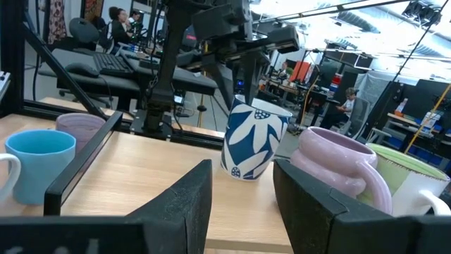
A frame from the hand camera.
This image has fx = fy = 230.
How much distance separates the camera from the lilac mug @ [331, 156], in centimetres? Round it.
Maybe 23 centimetres.

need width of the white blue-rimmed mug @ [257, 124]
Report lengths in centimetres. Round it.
It measures about 8 centimetres.

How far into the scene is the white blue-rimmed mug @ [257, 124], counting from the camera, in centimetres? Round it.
Around 30 centimetres.

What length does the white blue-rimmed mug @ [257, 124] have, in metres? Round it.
It comes to about 0.13 metres.

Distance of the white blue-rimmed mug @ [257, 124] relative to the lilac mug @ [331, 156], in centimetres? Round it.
Somewhere around 10 centimetres.

